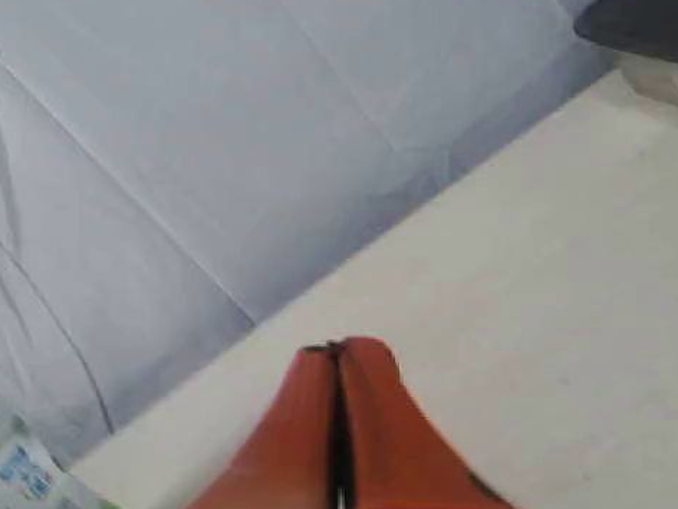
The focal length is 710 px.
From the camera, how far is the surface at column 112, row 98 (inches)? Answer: It's roughly 26.4 in from the lens.
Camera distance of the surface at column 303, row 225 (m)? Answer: Roughly 0.755 m from the viewpoint.
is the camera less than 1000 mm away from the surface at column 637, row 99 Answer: Yes.
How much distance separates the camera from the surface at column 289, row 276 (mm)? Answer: 779 mm.
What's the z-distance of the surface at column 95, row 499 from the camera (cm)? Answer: Approximately 55.1 cm.
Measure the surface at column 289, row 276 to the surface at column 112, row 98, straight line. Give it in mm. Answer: About 261 mm.
